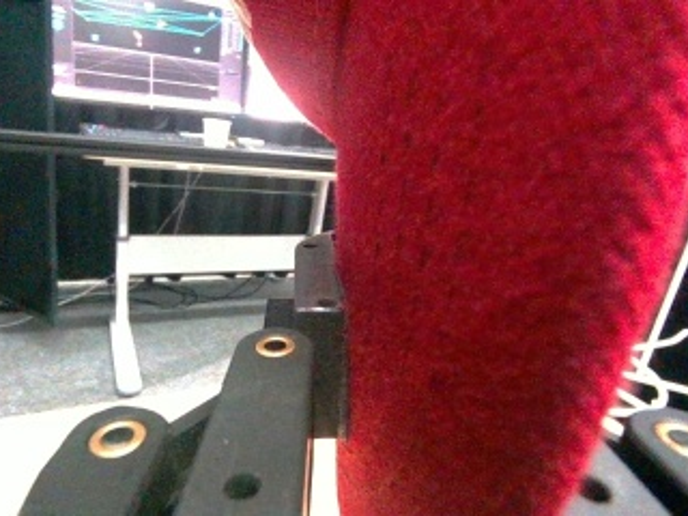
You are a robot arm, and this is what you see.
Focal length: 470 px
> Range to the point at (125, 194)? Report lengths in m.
Close to 1.426 m.
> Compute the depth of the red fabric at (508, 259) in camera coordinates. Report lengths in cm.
Somewhere near 5.4 cm.
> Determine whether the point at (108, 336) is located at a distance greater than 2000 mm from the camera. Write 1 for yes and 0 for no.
0
